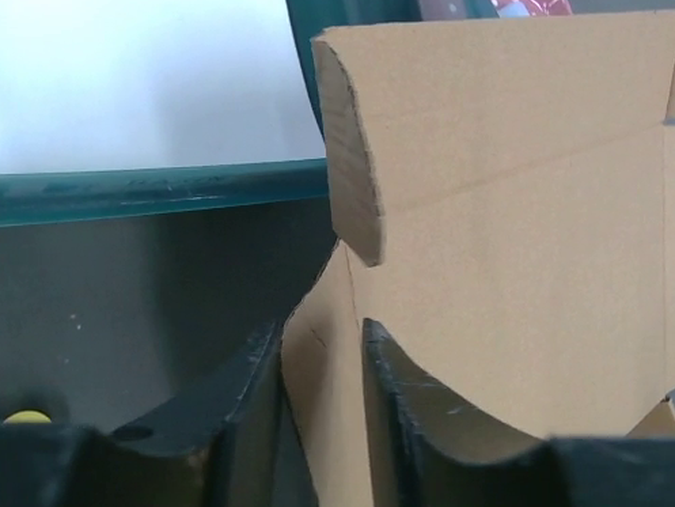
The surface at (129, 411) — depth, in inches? About 9.1 inches.
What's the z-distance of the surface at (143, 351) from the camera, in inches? About 9.4 inches.
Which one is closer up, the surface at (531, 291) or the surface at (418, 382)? The surface at (418, 382).
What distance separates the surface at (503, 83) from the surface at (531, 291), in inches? About 3.3 inches.
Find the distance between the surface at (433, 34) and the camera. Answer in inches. About 6.5 inches.
